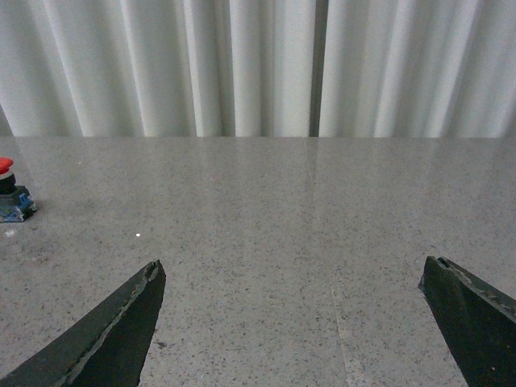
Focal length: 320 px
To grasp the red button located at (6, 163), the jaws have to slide left.
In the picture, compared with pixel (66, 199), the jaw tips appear lower.
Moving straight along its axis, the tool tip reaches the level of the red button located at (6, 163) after 0.27 meters.
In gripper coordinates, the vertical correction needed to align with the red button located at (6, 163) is 0.08 meters down.
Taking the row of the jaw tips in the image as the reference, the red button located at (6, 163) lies above it.
